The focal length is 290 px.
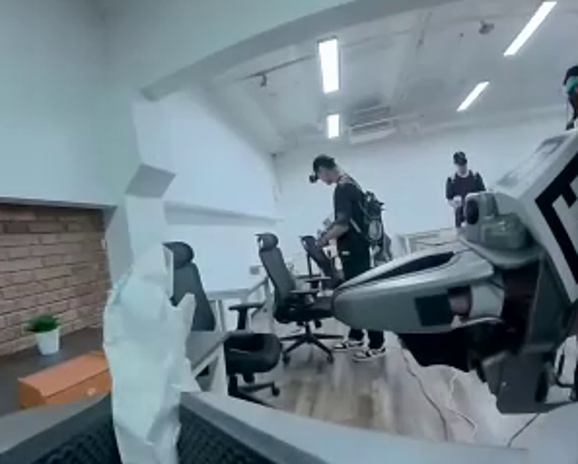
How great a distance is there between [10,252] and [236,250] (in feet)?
10.39

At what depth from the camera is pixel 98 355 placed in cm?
67.0

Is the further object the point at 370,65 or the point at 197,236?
the point at 370,65

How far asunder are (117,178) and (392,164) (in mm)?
5698

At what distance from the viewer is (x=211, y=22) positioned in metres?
1.50

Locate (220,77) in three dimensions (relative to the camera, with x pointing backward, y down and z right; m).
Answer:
(-3.405, -1.938, -0.716)

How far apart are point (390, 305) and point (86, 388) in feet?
2.31

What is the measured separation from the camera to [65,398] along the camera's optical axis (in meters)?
0.46

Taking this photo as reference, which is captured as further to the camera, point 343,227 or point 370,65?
point 370,65

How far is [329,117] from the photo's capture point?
5.20 m

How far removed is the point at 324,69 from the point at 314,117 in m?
2.40

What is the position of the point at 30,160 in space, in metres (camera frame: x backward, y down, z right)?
(-0.924, -0.349, -1.094)

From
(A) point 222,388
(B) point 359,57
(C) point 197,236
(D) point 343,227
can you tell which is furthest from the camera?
(B) point 359,57

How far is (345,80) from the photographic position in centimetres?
464.6

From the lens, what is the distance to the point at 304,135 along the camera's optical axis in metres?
6.24

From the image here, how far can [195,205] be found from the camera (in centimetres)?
258.4

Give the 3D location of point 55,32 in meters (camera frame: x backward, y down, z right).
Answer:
(-1.139, -1.231, -1.205)

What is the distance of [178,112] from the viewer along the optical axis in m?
2.62

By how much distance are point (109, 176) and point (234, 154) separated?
2.78 metres

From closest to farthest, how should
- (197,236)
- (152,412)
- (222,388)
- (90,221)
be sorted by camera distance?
(152,412), (222,388), (90,221), (197,236)

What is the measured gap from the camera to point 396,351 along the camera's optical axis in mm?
2644

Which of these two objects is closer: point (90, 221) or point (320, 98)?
point (90, 221)

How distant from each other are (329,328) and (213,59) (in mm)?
2732
